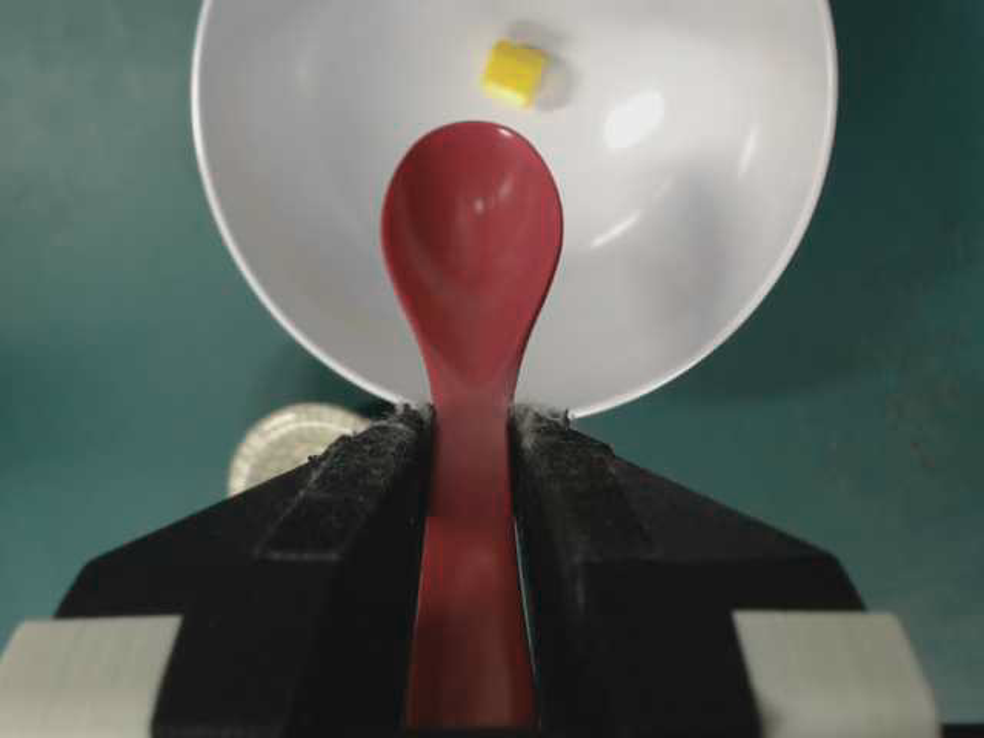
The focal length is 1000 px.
Q: What's the camera's distance to the yellow block?
A: ~262 mm.
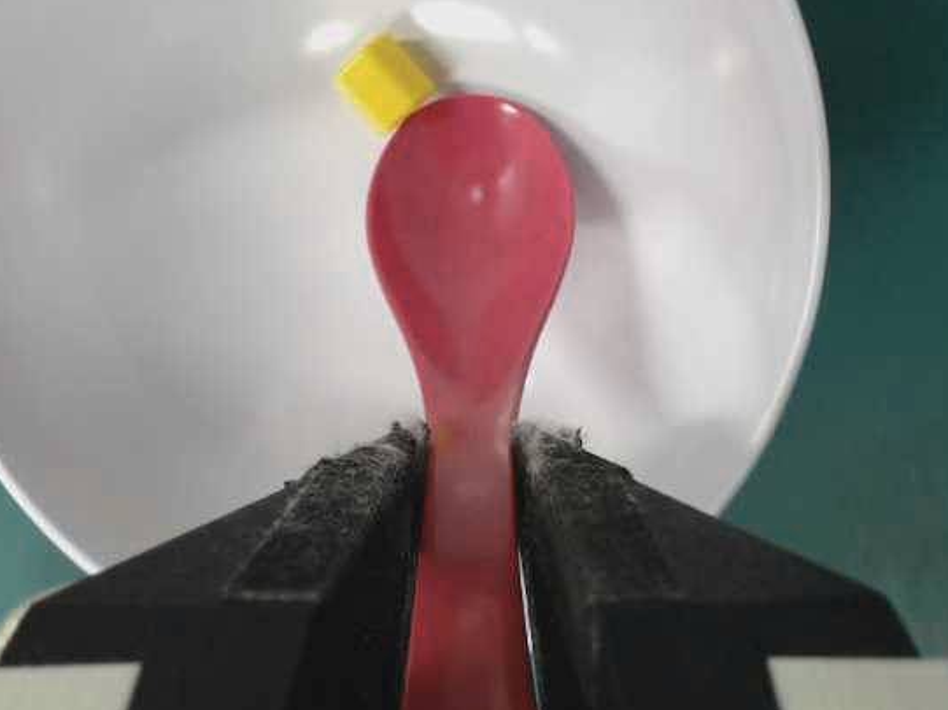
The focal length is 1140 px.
Q: What's the camera's distance to the block?
A: ~211 mm.
